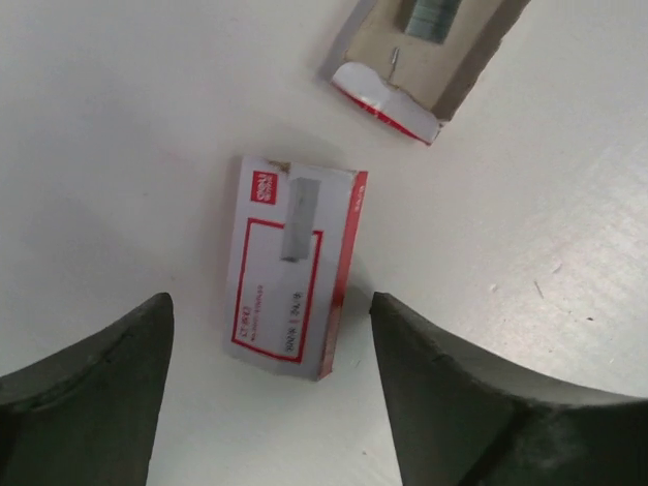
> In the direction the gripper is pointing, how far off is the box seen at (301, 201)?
About 1.6 cm.
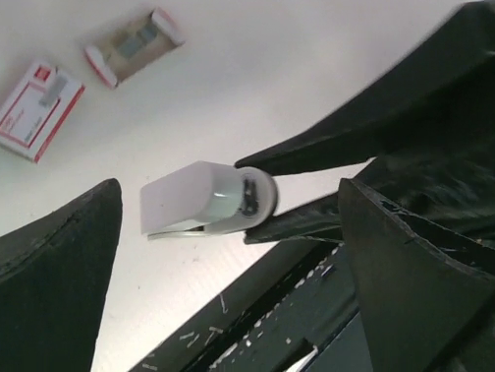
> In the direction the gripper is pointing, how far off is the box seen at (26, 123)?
About 11.6 cm.
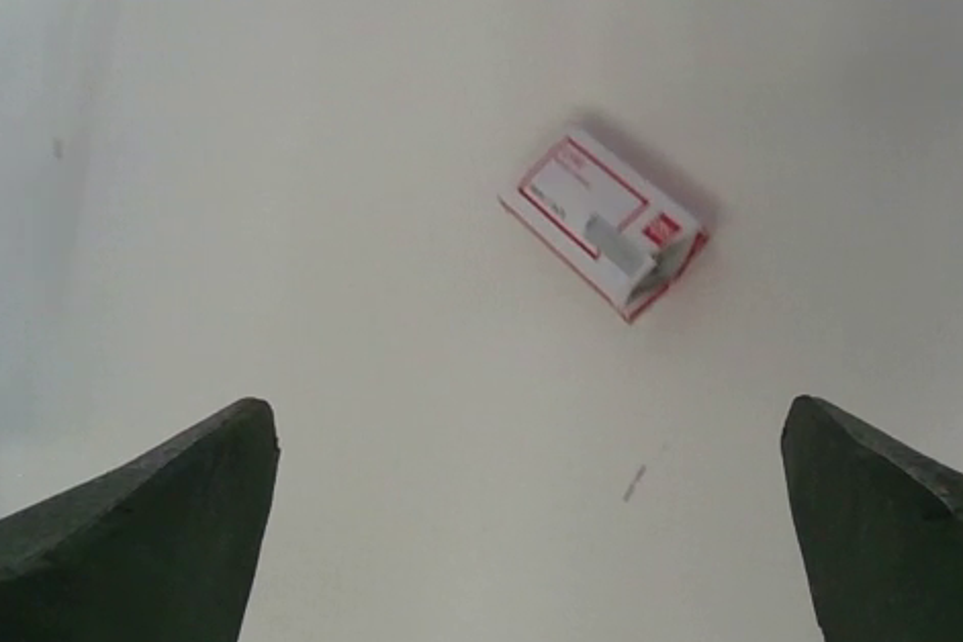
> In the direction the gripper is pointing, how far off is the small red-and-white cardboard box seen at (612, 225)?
About 12.8 cm.
